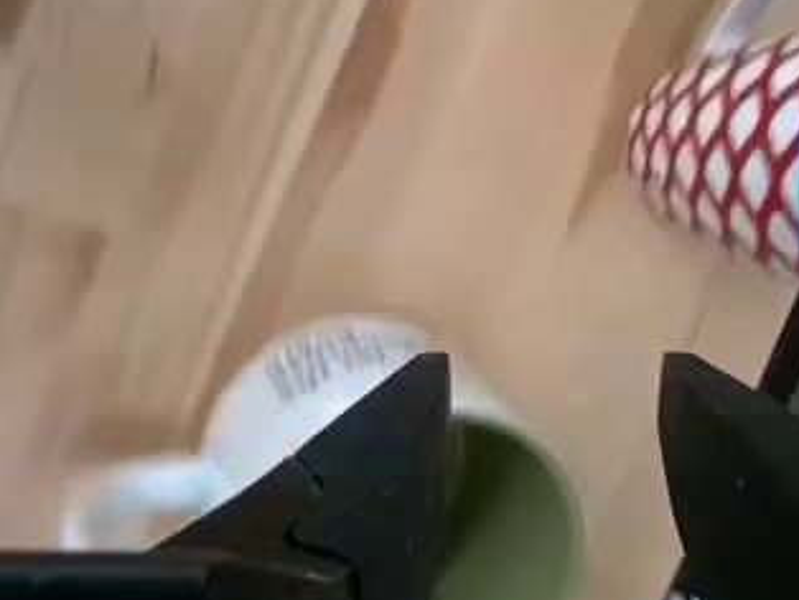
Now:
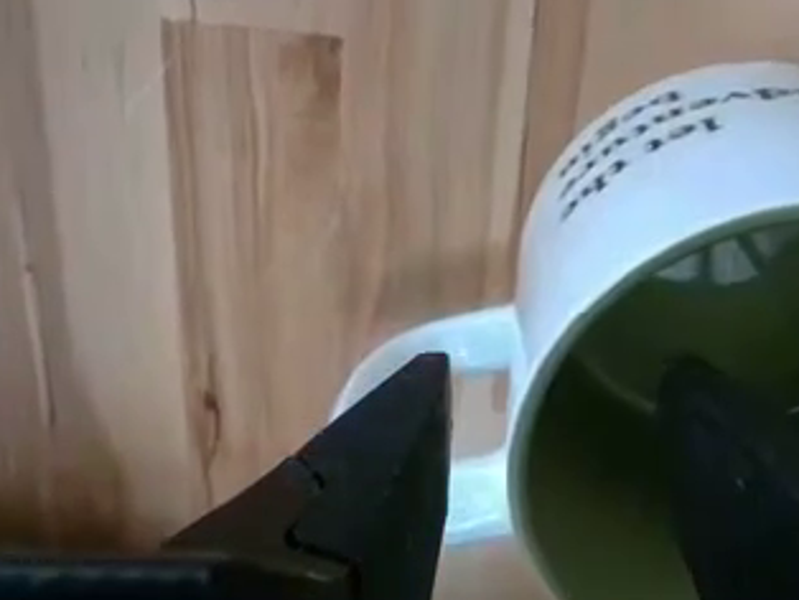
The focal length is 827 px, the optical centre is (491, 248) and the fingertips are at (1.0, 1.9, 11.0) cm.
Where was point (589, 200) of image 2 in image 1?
[305, 398]
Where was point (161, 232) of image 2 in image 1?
out of view
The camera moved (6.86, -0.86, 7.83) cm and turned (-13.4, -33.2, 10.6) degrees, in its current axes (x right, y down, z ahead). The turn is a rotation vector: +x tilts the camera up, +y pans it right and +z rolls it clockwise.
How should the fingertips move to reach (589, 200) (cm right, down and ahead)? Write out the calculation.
Match in image 1: (305, 398)
Lens distortion: small
Corrected for the turn = (305, 398) rotated by (13.4, 33.2, -10.6) degrees = (813, 187)
Parallax in x = 813 - 589 = 224 px
Pixels from centre = 813 - 491 = 322 px
Depth = (focal length × move right - pixels from centre × move ahead) / parallax = (827 × 6.86 - 322 × 7.83) / 224 = (5673.22 - 2521.26) / 224 = 3151.96 / 224 = 14.1 cm
Right of the camera = (x - centre x) × depth / focal length = (589 - 491) × 14.1 / 827 = 1.7 cm
Down from the camera = (y - centre y) × depth / focal length = (200 - 248) × 14.1 / 827 = -0.8 cm
From the fingertips = (right, down, depth) - fingertips = (1.7, -0.8, 14.1) - (1.0, 1.9, 11.0) = (0.7, -2.7, 3.1) cm
Between the fingers? no
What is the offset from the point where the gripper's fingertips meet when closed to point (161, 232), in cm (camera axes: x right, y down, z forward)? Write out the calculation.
Match in image 1: out of view, so can't triangulate
Depth ≈ 21.5 cm
Right of the camera = (x - centre x) × depth / focal length = (161 - 491) × 21.5 / 827 = -8.6 cm
Down from the camera = (y - centre y) × depth / focal length = (232 - 248) × 21.5 / 827 = -0.4 cm
From the fingertips = (right, down, depth) - fingertips = (-8.6, -0.4, 21.5) - (1.0, 1.9, 11.0) = (-9.6, -2.3, 10.5) cm
Between the fingers? no
